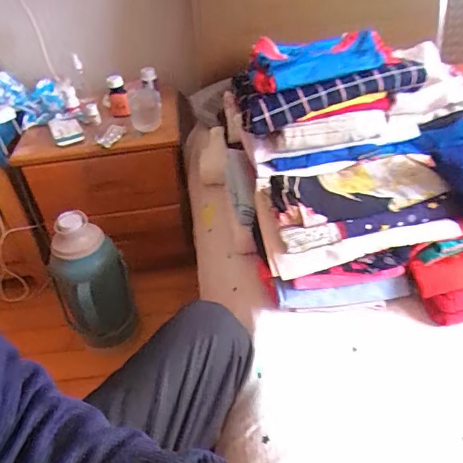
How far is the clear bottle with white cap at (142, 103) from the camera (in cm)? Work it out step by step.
Endpoints: (141, 68), (148, 132)
Real span ≈ 17.5 cm
Apparent span = sqrt((148 - 141)^2 + (132 - 68)^2) = 64 px
Focal length ≈ 440 px
Depth = focal length * real span / apparent span = 440 * 17.5 / 64 = 120.3 cm
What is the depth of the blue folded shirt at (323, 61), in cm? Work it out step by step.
Endpoints: (252, 69), (397, 59)
Real span ≈ 26.3 cm
Apparent span = sqrt((397 - 252)^2 + (69 - 59)^2) = 145 px
Depth = focal length * real span / apparent span = 440 * 26.3 / 145 = 79.8 cm
